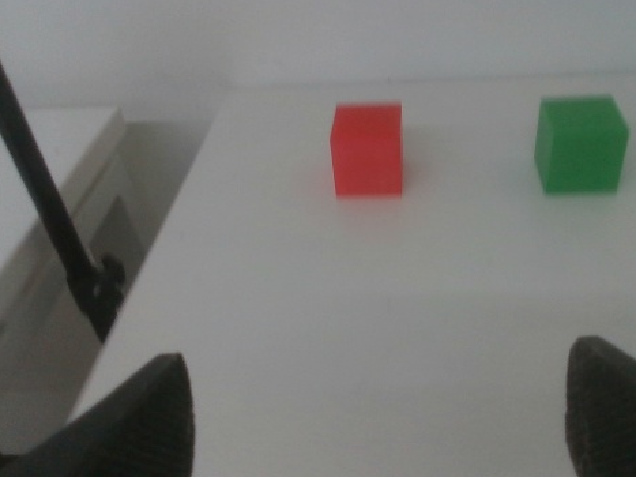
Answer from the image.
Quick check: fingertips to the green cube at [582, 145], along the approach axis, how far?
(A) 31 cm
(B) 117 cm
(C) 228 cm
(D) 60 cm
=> (A) 31 cm
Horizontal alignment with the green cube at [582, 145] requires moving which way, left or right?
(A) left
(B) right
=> (B) right
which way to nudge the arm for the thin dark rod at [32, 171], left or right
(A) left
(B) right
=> (A) left
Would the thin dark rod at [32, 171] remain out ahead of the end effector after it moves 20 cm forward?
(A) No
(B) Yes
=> (B) Yes
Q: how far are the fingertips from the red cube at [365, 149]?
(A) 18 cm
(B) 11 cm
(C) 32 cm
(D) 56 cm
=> (C) 32 cm
